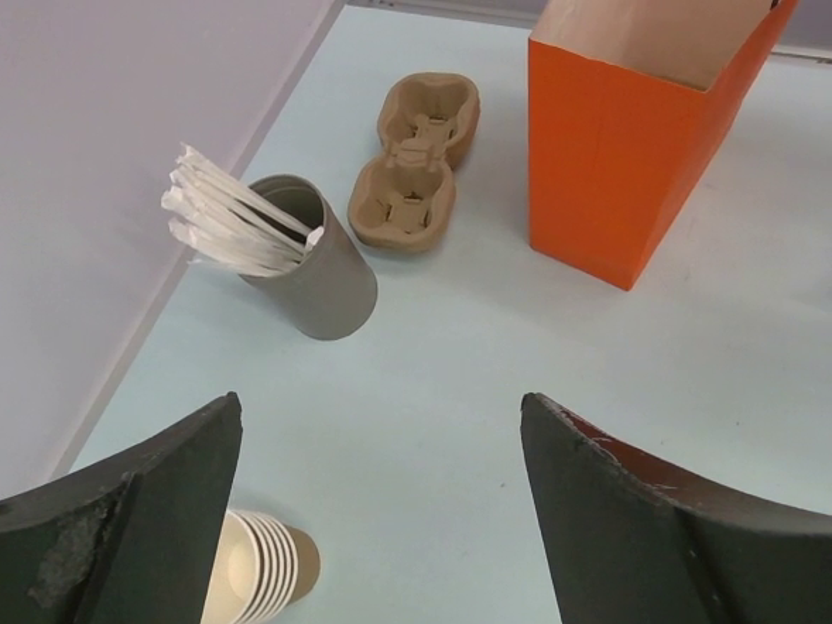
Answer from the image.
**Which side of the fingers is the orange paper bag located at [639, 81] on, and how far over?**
14.9 centimeters right

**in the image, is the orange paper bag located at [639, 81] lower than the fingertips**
nope

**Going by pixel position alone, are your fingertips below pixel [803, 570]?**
nope

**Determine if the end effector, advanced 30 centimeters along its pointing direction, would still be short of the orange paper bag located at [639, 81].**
nope

